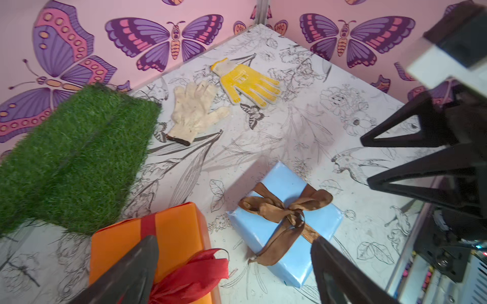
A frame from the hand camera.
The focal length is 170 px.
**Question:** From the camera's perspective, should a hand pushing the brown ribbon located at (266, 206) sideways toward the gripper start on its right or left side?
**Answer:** right

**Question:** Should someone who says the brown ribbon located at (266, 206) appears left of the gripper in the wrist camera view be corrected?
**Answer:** yes

